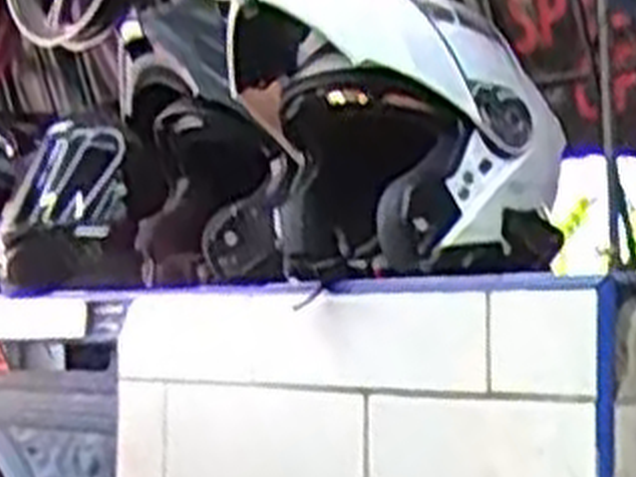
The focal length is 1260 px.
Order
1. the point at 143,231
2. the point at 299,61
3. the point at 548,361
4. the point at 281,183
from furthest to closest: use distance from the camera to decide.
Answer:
the point at 143,231 → the point at 281,183 → the point at 299,61 → the point at 548,361

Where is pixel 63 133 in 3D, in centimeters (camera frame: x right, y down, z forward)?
(-29.7, -12.3, 149.3)

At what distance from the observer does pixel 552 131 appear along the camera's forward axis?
111.5cm

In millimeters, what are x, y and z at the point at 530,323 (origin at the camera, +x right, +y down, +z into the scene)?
(170, 68, 999)

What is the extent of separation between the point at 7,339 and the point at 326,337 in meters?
0.681

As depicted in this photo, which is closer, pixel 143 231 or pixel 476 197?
pixel 476 197

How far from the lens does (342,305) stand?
3.658 ft

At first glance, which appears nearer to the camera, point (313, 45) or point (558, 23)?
point (313, 45)

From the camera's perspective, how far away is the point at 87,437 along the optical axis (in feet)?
5.054

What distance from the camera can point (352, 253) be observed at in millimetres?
1150

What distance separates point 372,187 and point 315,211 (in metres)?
0.083

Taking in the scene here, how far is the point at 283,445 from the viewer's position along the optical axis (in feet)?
4.176

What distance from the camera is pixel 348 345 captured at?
1.128 meters

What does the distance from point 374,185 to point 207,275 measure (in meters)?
0.257

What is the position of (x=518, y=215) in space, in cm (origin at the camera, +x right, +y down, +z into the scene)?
(17.6, -2.0, 109.7)

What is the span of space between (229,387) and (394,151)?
336 millimetres

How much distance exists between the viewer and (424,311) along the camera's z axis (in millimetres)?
1060

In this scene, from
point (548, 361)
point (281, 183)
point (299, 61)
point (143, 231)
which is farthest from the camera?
point (143, 231)

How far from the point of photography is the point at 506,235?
110.0 cm

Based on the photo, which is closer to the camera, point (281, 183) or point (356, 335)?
point (356, 335)

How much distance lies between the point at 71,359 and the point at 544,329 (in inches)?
31.71

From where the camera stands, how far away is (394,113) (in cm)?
111.8

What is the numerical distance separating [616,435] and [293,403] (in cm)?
40.9
